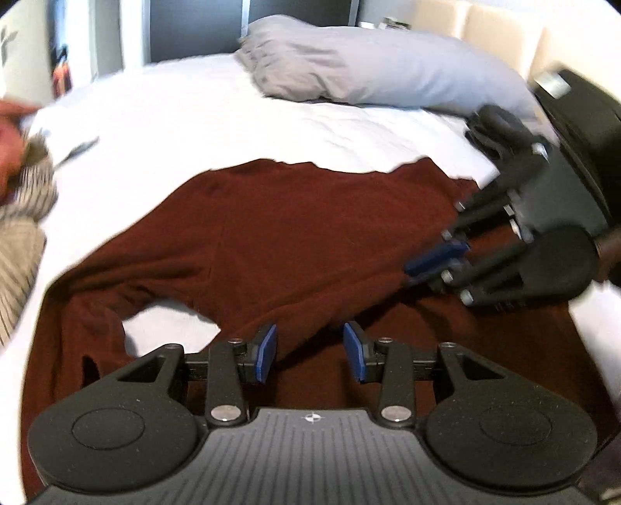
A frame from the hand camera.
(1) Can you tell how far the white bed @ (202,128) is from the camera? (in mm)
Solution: 440 mm.
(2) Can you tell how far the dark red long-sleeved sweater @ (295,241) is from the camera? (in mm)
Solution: 256 mm.
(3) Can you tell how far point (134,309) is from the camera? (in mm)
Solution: 192 mm.
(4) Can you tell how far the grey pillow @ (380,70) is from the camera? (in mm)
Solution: 589 mm.
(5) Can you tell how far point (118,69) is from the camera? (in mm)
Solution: 2305 mm.
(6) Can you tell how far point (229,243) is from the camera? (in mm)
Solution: 241 mm.
